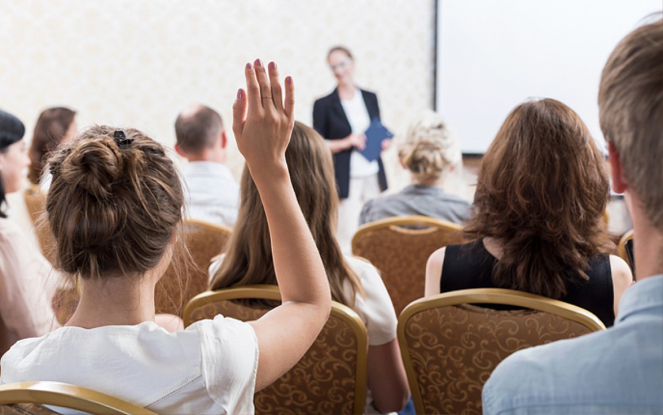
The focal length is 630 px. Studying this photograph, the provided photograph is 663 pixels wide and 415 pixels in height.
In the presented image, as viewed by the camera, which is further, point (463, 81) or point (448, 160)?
point (463, 81)

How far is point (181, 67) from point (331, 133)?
1.62 m

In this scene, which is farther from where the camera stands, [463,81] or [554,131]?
[463,81]

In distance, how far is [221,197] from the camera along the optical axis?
291 cm

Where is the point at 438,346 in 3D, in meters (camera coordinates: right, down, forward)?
(0.23, 0.29, 1.33)

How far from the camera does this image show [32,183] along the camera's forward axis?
379cm

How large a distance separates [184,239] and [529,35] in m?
4.78

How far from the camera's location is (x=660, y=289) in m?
0.62

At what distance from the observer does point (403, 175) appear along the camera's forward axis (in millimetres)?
5785

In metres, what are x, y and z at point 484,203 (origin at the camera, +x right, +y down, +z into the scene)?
(0.41, -0.01, 1.69)

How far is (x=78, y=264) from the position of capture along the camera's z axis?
99 centimetres

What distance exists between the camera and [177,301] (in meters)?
2.44

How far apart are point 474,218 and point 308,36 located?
424cm

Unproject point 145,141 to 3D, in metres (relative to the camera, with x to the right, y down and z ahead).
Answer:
(-0.31, -0.11, 1.05)

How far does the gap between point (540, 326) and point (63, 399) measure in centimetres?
87

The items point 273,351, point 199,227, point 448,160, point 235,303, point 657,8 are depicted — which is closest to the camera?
point 273,351

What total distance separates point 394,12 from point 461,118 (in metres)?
1.09

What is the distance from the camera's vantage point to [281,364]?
0.92 metres

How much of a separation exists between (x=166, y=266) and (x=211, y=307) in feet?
1.33

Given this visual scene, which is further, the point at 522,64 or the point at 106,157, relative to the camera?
the point at 522,64

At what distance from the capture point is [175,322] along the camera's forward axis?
1.58m

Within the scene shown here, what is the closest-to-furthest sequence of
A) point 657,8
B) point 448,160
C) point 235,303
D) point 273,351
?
point 273,351 → point 235,303 → point 448,160 → point 657,8

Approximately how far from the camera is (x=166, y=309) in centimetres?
245
